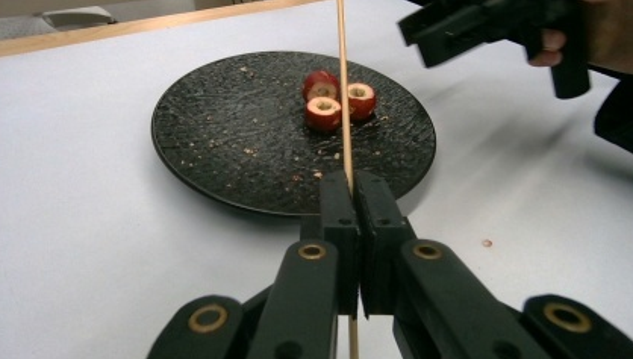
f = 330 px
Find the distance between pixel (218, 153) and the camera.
8.7 inches.

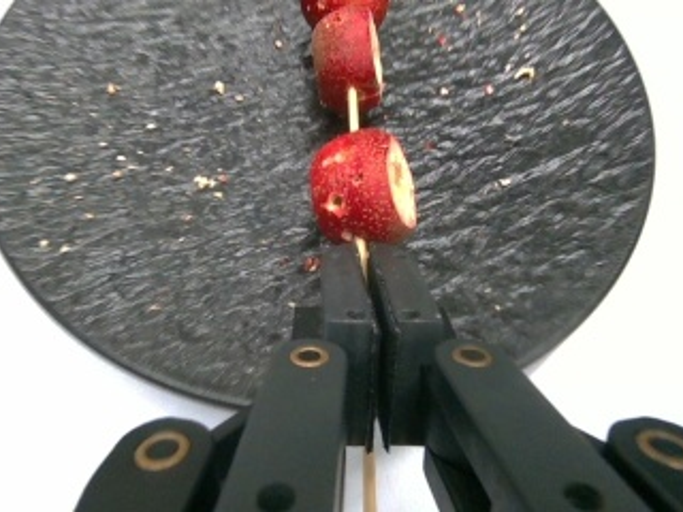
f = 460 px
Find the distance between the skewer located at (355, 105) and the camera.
5.3 inches.

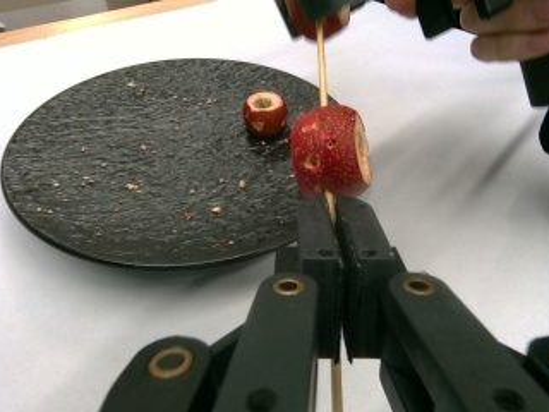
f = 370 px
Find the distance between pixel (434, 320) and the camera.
2.4 inches.

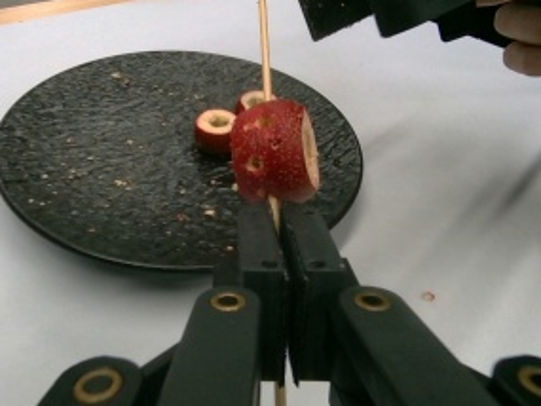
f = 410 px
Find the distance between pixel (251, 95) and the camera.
10.5 inches.

